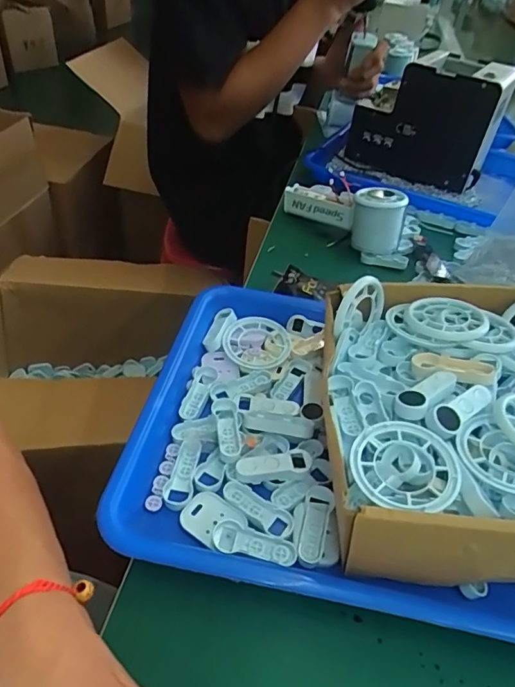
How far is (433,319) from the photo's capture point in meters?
0.361

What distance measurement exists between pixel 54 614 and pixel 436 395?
0.230 meters

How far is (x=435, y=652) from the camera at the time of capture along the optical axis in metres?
0.267

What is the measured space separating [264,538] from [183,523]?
0.168 ft

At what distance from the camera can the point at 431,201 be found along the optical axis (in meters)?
0.615

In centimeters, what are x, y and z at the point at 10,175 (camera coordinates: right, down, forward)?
(-56.3, -38.3, 112.3)

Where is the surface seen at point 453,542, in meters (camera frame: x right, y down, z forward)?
(0.096, 0.097, 0.240)

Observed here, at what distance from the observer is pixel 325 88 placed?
855mm

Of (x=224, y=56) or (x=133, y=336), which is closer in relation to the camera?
(x=224, y=56)

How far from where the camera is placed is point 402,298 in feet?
1.250

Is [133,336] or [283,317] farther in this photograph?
[133,336]

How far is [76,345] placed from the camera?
86.8 centimetres

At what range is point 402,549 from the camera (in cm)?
25.3

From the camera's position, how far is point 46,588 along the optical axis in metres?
0.224

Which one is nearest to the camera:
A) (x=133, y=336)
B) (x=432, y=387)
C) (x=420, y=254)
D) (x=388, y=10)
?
(x=432, y=387)

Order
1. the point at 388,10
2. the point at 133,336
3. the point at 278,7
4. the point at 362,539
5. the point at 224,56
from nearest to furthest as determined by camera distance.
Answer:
the point at 362,539 < the point at 224,56 < the point at 278,7 < the point at 133,336 < the point at 388,10

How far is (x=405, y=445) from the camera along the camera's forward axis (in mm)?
276

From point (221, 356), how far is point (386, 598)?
0.220 m

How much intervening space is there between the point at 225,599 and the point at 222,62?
64.8cm

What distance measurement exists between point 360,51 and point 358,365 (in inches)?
24.19

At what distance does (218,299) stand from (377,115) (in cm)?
41.0

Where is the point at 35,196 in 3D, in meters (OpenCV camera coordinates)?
(-0.543, -0.361, 1.205)

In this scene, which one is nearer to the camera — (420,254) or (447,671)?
(447,671)
